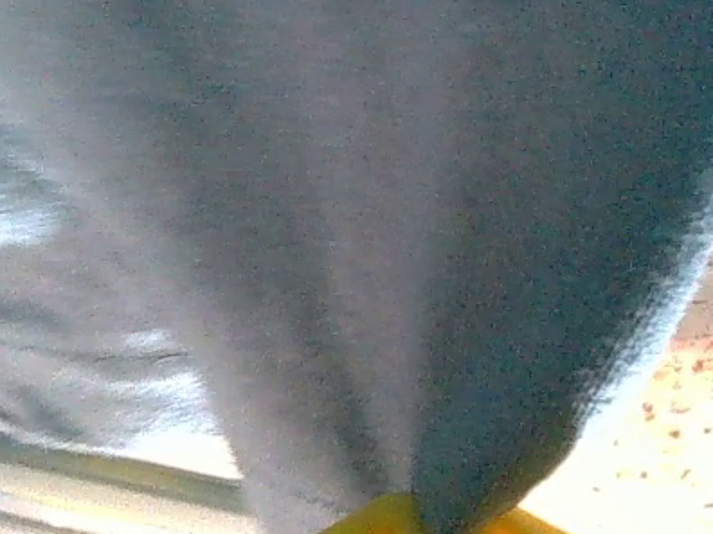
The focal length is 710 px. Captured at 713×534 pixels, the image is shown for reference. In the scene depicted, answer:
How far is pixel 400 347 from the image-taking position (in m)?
0.107

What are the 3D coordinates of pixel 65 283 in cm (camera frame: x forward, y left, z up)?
(12.1, 4.7, -0.3)

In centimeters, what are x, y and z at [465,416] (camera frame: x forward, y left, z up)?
(10.1, -1.6, -2.2)

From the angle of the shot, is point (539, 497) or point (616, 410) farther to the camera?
point (539, 497)

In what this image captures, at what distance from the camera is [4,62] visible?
0.345ft

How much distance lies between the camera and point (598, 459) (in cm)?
12.0

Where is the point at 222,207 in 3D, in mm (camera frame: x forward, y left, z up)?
(107, 20, 9)

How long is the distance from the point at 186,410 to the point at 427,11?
84mm

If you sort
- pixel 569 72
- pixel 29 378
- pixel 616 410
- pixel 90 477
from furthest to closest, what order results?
1. pixel 90 477
2. pixel 29 378
3. pixel 616 410
4. pixel 569 72

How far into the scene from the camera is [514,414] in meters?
0.098

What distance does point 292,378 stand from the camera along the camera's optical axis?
0.119 metres

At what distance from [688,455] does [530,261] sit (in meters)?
0.051

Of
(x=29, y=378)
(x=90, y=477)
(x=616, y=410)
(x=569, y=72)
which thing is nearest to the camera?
(x=569, y=72)

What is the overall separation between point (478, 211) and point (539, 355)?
0.87 inches

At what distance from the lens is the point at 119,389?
0.128 meters

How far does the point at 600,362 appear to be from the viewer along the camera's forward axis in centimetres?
9.5

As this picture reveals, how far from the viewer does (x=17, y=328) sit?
12.6 cm

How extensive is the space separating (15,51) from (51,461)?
12.0 centimetres

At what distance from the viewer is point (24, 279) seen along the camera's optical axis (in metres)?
0.122

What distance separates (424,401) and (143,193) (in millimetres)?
52

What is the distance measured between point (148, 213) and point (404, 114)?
43 mm

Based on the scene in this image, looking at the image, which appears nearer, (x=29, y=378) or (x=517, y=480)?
(x=517, y=480)

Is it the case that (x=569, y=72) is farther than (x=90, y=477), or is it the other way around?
(x=90, y=477)
